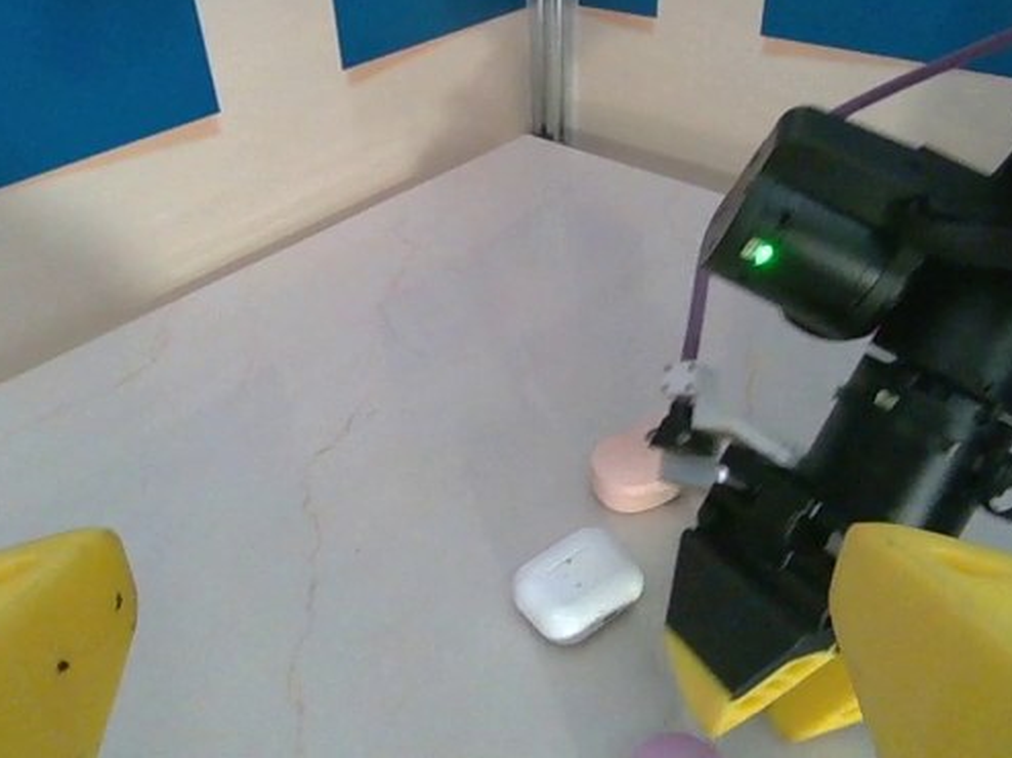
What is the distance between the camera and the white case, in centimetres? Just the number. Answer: 37.2
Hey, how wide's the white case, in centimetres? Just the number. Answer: 5.4
